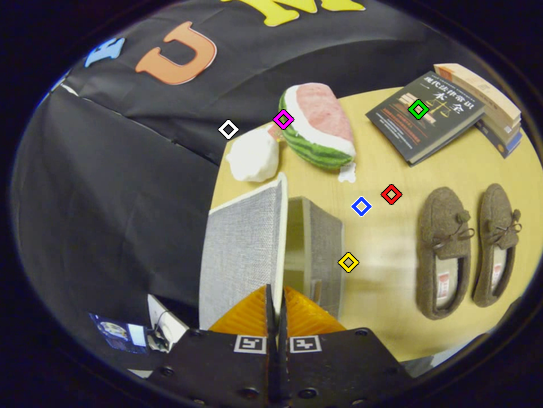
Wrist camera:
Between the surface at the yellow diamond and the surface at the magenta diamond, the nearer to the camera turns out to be the surface at the yellow diamond.
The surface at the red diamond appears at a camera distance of 0.290 meters.
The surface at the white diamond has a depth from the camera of 0.752 meters.
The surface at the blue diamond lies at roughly 0.321 meters from the camera.
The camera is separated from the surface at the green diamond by 0.222 meters.
